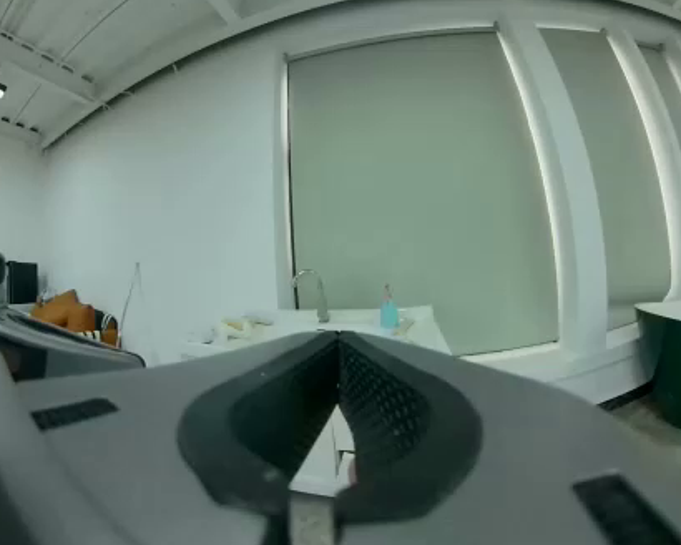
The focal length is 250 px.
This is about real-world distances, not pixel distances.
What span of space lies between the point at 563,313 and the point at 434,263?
0.805 meters

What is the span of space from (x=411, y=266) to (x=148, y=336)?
187.8 centimetres

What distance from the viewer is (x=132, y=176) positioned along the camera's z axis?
1.558 meters

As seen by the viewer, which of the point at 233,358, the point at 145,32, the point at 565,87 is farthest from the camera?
the point at 145,32

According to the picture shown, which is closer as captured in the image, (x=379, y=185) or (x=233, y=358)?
(x=233, y=358)

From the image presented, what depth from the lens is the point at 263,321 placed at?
126.1 cm

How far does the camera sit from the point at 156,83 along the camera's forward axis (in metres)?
1.449

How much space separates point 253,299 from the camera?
136.6cm

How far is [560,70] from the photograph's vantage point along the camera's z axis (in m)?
0.921

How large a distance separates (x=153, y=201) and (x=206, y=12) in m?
1.423

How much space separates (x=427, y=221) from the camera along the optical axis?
1296 millimetres

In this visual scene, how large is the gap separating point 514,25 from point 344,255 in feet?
5.855

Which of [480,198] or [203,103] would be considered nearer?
[480,198]

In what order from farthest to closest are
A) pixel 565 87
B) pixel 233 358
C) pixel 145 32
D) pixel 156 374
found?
pixel 145 32
pixel 565 87
pixel 233 358
pixel 156 374

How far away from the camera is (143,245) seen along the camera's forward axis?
5.119 ft

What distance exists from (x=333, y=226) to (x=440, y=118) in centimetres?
90.1

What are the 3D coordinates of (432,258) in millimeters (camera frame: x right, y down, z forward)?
(498, -65, 1316)

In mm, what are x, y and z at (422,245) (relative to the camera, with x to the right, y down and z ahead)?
(446, -139, 1318)

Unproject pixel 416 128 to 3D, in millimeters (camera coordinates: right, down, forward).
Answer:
(439, -807, 1237)

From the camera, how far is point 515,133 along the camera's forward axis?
1109mm

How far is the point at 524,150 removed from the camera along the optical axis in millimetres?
1115

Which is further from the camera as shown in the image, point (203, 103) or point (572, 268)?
point (203, 103)

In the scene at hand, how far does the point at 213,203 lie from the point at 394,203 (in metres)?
1.068
